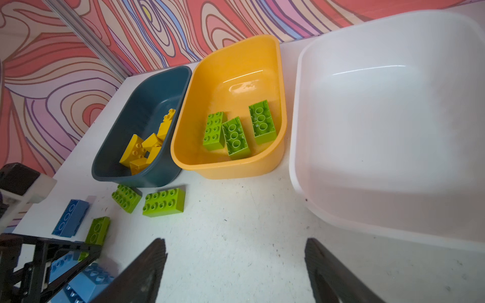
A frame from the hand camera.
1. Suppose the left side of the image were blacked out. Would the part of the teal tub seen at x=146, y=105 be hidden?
yes
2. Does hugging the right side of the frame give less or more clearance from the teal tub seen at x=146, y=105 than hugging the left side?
more
